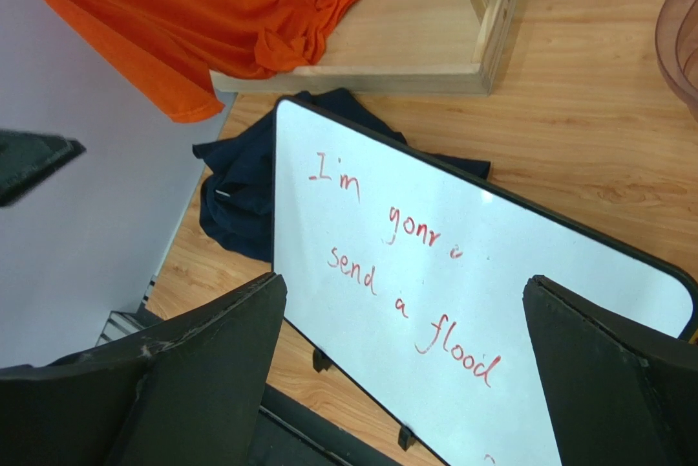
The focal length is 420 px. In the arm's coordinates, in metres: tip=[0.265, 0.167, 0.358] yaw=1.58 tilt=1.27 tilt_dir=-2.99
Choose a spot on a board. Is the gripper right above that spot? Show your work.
Board: at (412, 248)
Going straight down, the gripper lands at: (515, 336)
Gap right in the image ≈ -0.081 m
Gap up in the image ≈ 0.080 m
Image right, in the arm's axes = (cos(yaw), sin(yaw)) = (cos(1.58), sin(1.58)) = (-0.009, 1.000)
Image up, in the arm's axes = (-sin(yaw), cos(yaw)) = (-1.000, -0.009)
Move = gap right × image right + gap up × image up = -0.081 × (-0.009, 1.000) + 0.080 × (-1.000, -0.009) = (-0.079, -0.082) m
Target = tip + move = (0.265, 0.167) + (-0.079, -0.082) = (0.186, 0.085) m
Length of the move = √((-0.079)² + (-0.082)²) = 0.114 m
Lined up (within 0.02 m)? 0.114 ≥ 0.02, so no
